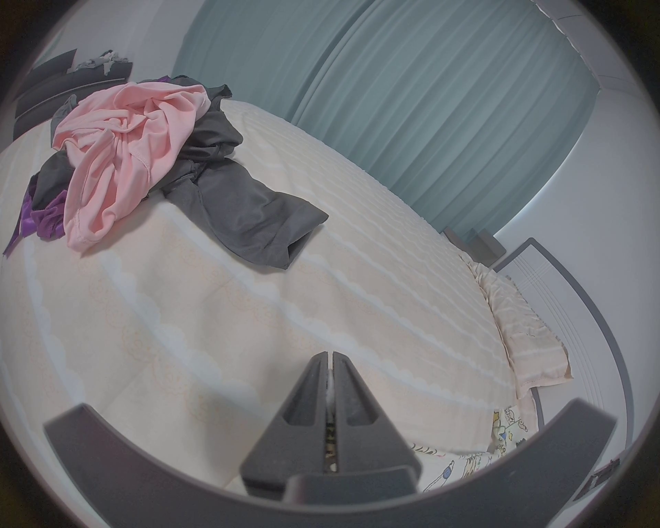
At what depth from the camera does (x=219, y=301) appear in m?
0.12

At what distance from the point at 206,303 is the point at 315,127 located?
1301 mm

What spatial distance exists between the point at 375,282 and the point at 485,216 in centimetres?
149.4

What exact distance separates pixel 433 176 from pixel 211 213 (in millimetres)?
1330

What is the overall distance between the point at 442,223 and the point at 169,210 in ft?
4.99

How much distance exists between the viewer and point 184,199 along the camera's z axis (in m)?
0.14

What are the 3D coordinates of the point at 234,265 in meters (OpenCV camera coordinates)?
(-0.083, 0.001, 0.146)

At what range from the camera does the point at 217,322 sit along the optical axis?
0.11 metres

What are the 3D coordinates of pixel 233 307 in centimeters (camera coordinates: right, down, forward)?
(-7.2, 3.2, 12.3)

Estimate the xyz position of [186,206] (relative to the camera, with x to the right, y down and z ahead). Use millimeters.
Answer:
(-142, -58, 144)

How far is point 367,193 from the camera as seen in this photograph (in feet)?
1.86

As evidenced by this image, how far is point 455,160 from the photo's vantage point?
3.048 ft

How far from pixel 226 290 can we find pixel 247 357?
54 millimetres

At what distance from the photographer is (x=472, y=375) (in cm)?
22.5

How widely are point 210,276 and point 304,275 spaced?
0.09 m

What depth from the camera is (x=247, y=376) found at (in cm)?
9.7

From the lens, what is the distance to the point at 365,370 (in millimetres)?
145

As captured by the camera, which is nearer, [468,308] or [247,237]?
[247,237]

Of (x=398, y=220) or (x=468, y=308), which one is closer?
(x=468, y=308)

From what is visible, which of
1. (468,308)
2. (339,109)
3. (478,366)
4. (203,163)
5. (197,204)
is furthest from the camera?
(339,109)

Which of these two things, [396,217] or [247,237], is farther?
[396,217]

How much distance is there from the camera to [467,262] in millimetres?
800

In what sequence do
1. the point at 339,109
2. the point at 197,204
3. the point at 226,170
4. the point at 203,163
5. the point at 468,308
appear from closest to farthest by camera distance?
the point at 197,204 < the point at 203,163 < the point at 226,170 < the point at 468,308 < the point at 339,109
